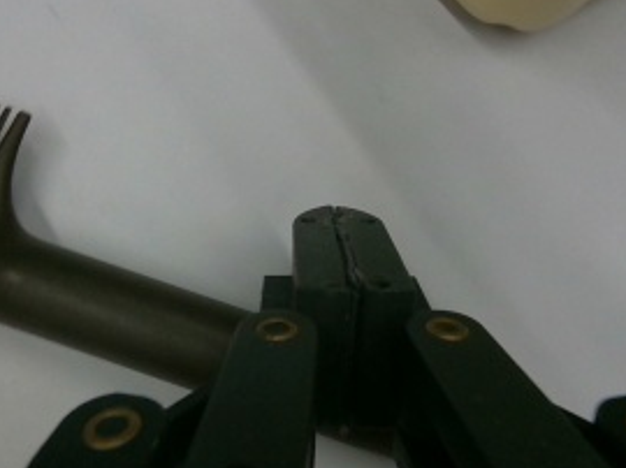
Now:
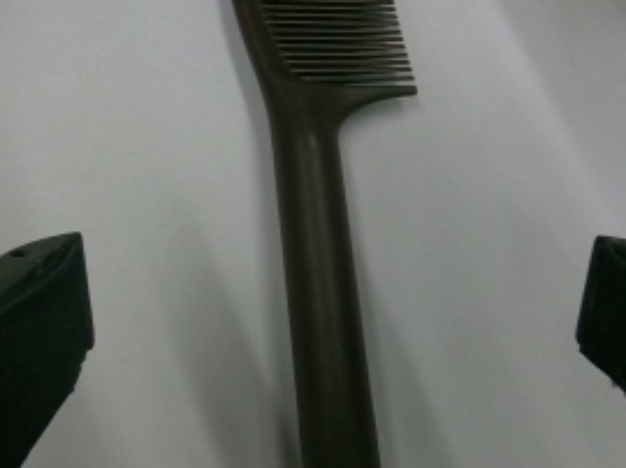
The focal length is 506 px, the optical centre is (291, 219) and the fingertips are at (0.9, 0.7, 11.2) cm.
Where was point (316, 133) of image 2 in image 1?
[7, 263]
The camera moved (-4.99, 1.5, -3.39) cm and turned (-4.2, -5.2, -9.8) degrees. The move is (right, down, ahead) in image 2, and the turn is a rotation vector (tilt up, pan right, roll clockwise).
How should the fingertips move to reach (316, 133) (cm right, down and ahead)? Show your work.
In image 1: (7, 263)
Lens distortion: small
Without the rotation = (7, 263) rotated by (4.2, 5.2, 9.8) degrees = (64, 182)
Shift in x = 64 - 316 = -252 px
Pixels from centre = 64 - 291 = -227 px
Depth = (focal length * move right - pixels from centre * move ahead) / shift = (506 * (-4.99) - (-227) * (-3.39)) / (-252) = (-2524.94 - 769.53) / (-252) = -3294.47 / (-252) = 13.1 cm
Right of the camera = (x - centre x) * depth / focal length = (316 - 291) * 13.1 / 506 = 0.6 cm
Down from the camera = (y - centre y) * depth / focal length = (133 - 219) * 13.1 / 506 = -2.2 cm
Offset = (right, down, depth) - fingertips = (0.6, -2.2, 13.1) - (0.9, 0.7, 11.2) = (-0.3, -2.9, 1.9) cm
Would closing now pinch that exact spot? no
